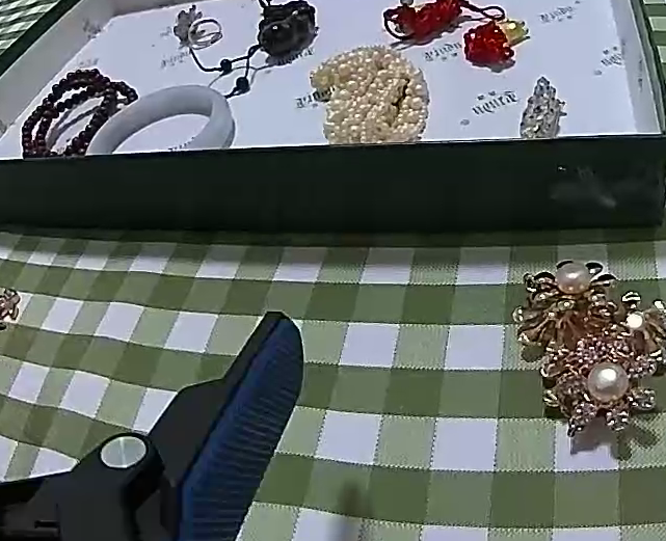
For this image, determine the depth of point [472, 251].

About 7.5 inches

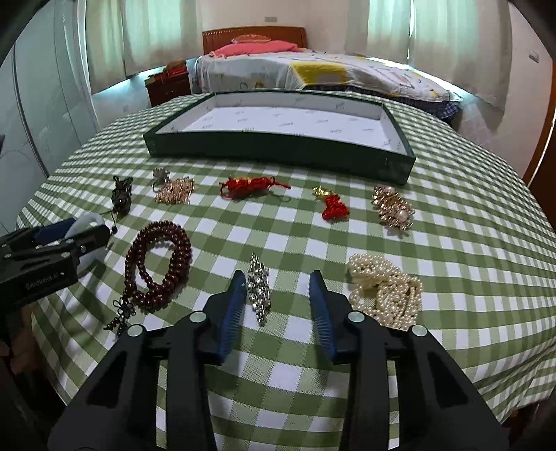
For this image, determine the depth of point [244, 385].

About 3.4 inches

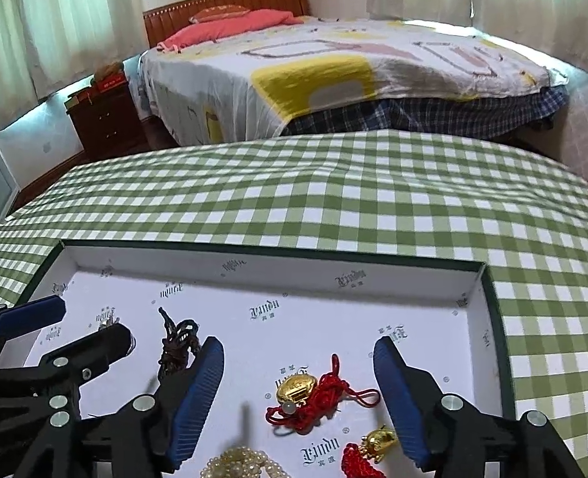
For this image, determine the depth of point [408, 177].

About 12.0 inches

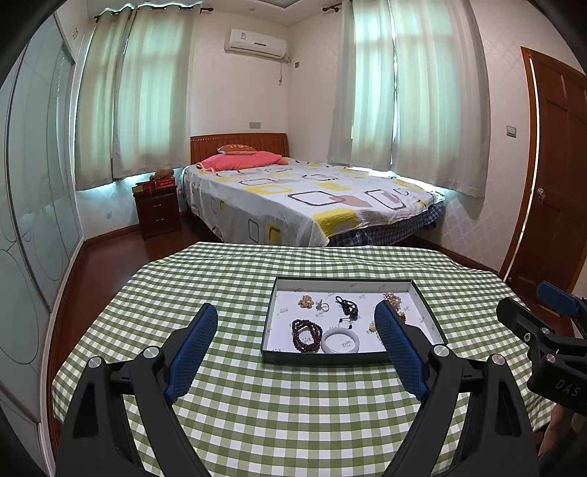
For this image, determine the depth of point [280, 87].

About 102.2 inches

